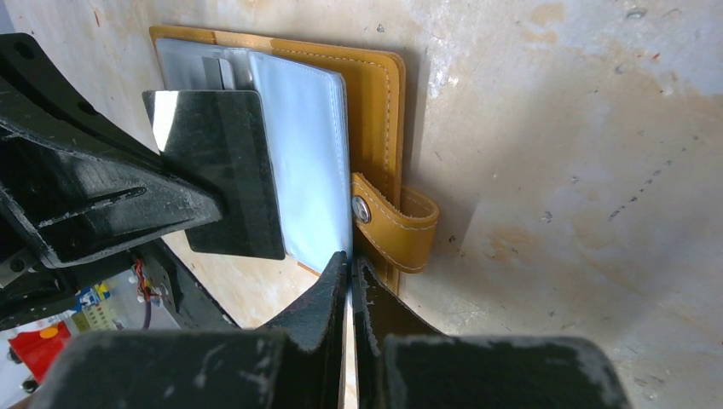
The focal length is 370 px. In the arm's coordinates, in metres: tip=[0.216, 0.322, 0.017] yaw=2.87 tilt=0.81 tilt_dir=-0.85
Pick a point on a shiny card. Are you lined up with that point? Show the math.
Shiny card: at (217, 179)
Going straight down, the gripper lands at: (361, 252)
Gap right in the picture: about -0.072 m
Gap up in the picture: about 0.019 m
Picture right, in the arm's axes = (cos(yaw), sin(yaw)) = (cos(2.87), sin(2.87)) = (-0.963, 0.268)
Picture up, in the arm's axes = (-sin(yaw), cos(yaw)) = (-0.268, -0.963)
Move = gap right * picture right + gap up * picture up = -0.072 * (-0.963, 0.268) + 0.019 * (-0.268, -0.963) = (0.064, -0.038) m
Target = tip + move = (0.216, 0.322) + (0.064, -0.038) = (0.280, 0.284) m
Distance to move = sqrt(0.064^2 + (-0.038)^2) = 0.074 m
Lined up (within 0.02 m)? 0.074 >= 0.02, so no
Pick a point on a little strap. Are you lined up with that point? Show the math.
Little strap: at (405, 230)
Going straight down, the gripper lands at: (361, 252)
Gap right in the picture: about 0.033 m
Gap up in the picture: about 0.031 m
Picture right, in the arm's axes = (cos(yaw), sin(yaw)) = (cos(2.87), sin(2.87)) = (-0.963, 0.268)
Picture up, in the arm's axes = (-sin(yaw), cos(yaw)) = (-0.268, -0.963)
Move = gap right * picture right + gap up * picture up = 0.033 * (-0.963, 0.268) + 0.031 * (-0.268, -0.963) = (-0.040, -0.021) m
Target = tip + move = (0.216, 0.322) + (-0.040, -0.021) = (0.176, 0.301) m
Distance to move = sqrt((-0.040)^2 + (-0.021)^2) = 0.045 m
Lined up (within 0.02 m)? 0.045 >= 0.02, so no
